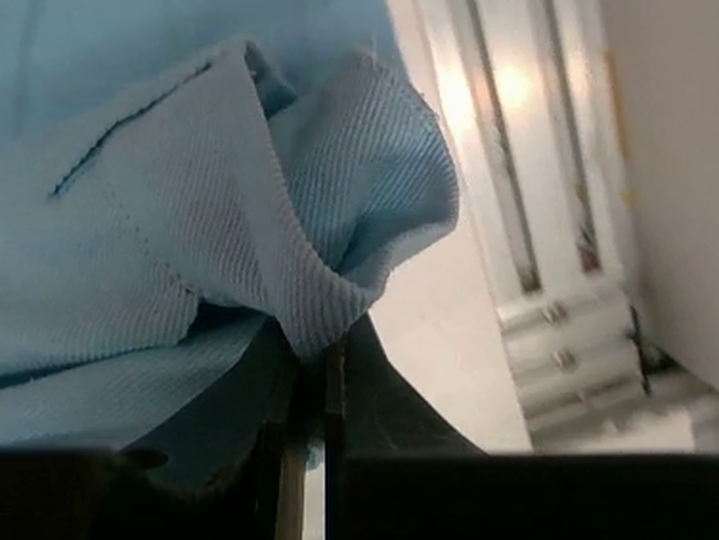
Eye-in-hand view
Question: Checking: how far is the point at <371, 226> from the point at <553, 138>? Give it in m. Round it. Digits only.
Answer: 0.20

Question: Checking: how far is the point at <565, 431> from the point at <211, 403>? Give it in m. Round it. Digits only.
Answer: 0.33

Question: Checking: how far is the point at <639, 108> from the point at <306, 223>? Give it in m. Round it. Digits only.
Answer: 0.21

Question: Can you tell how far the point at <306, 223> is from the camera? Give it in m. Round it. Digits only.
Answer: 0.14

Question: The point at <211, 403> or the point at <371, 226>: which one is farther away from the camera?
Answer: point at <371, 226>

Question: Distance of the point at <565, 431> from the lens? Give it in m. Round it. Digits only.
Answer: 0.39

Question: Along the viewing direction, how far away is the point at <599, 269>? Give it in m. Round it. Digits only.
Answer: 0.35

